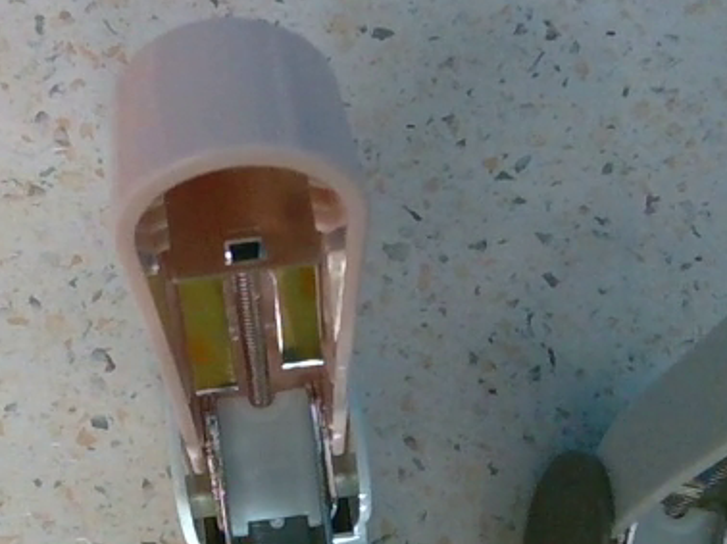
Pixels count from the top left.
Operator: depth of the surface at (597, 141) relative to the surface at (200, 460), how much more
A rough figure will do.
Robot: About 0.04 m.
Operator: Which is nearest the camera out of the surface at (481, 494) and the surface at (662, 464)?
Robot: The surface at (662, 464) is nearer the lens.
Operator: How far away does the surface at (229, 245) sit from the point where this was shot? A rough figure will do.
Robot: Approximately 0.08 m.
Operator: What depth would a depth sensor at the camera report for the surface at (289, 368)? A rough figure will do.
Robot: About 0.10 m from the camera.
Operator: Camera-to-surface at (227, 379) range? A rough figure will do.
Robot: The depth is 0.10 m.
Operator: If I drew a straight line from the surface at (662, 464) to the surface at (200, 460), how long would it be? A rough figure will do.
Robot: approx 0.06 m
